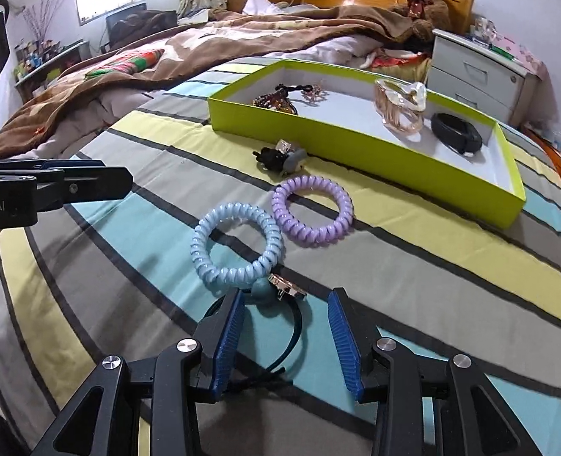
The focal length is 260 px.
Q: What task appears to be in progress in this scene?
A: The gripper appears to be picking up hair accessories, probably to place them in the box.
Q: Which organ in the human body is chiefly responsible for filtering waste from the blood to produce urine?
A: The kidney is chiefly responsible for filtering waste from the blood to produce urine.
Q: Identify the one closer to the camera: the black clip at x=280, y=156 or the bead charm at x=263, y=291.
A: bead charm
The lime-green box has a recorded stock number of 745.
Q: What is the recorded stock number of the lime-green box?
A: The recorded stock number of the lime-green box is 745.
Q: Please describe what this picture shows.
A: The picture shows a black gripper over a striped fabric surface on which lie two coiled hair ties, other small accessories and a shallow lime-green box with a white interior, with a cluttered room in the background.
Q: What depth would a depth sensor at the camera report for the surface at x=310, y=168? Use inches. A rough figure will do.
A: 7
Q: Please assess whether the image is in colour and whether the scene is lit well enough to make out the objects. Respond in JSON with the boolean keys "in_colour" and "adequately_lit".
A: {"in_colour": true, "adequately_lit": true}
Q: Say whether the lime-green box at x=328, y=144 is located less than 4 inches from the camera that shot this.
A: no
